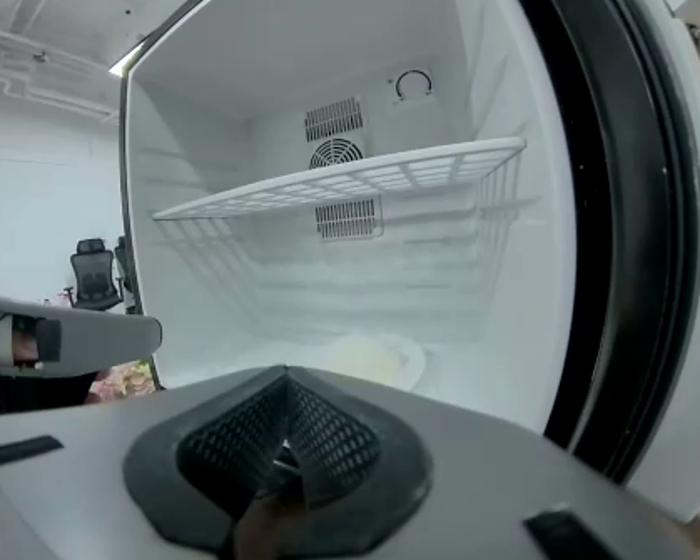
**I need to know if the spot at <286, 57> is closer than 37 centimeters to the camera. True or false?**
True

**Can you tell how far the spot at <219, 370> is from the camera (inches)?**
~11.3 inches

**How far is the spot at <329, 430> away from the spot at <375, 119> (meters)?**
~0.351 meters

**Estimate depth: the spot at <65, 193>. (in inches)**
~70.8 inches

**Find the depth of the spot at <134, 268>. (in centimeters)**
~23.0 centimeters

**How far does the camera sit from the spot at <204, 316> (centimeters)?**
~32.1 centimeters

